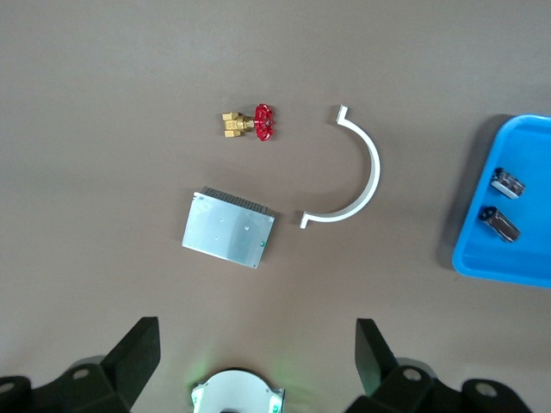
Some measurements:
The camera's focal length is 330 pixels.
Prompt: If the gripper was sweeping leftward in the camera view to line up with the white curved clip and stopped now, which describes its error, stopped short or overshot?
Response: overshot

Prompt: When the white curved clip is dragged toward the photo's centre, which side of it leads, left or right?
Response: left

